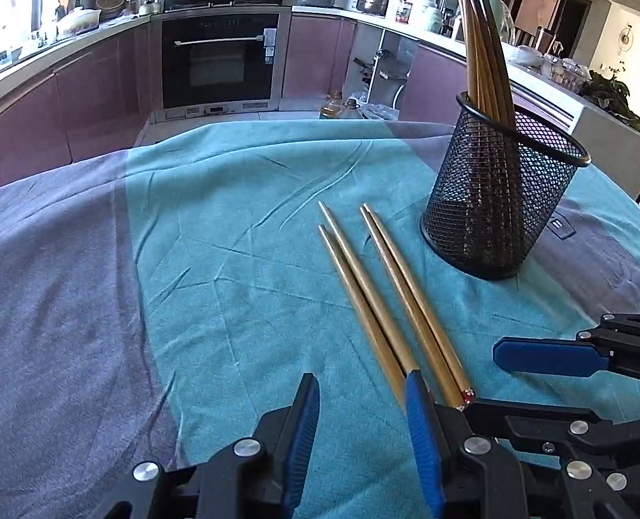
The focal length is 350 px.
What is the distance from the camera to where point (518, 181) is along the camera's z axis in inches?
6.23

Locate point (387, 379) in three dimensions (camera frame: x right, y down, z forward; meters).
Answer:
(0.030, 0.053, 0.144)

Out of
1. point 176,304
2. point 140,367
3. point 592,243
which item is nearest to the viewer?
point 140,367

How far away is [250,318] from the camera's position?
16.2 cm

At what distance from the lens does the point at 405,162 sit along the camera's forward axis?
0.976ft

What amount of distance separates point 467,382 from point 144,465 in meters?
0.14

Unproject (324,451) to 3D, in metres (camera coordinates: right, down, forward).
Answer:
(0.000, 0.074, 0.118)

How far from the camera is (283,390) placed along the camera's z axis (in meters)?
0.14

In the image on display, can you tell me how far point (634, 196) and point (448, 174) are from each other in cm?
120.6

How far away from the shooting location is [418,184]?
0.28 m

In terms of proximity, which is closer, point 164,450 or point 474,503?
point 474,503

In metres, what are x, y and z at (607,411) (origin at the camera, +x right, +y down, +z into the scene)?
(0.162, 0.084, 0.130)

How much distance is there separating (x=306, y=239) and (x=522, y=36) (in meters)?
3.98

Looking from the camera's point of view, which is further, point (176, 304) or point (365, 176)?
point (365, 176)

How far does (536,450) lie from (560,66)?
44.01 inches

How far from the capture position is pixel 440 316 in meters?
0.17

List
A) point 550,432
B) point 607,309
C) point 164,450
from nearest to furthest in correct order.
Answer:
point 550,432, point 164,450, point 607,309

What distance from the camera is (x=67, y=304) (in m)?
0.15

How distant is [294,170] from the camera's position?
25.8 cm

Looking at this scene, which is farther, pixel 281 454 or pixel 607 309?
pixel 607 309

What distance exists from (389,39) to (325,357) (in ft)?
5.84

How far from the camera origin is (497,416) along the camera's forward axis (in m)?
0.11

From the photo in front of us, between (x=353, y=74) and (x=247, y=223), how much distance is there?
2055mm
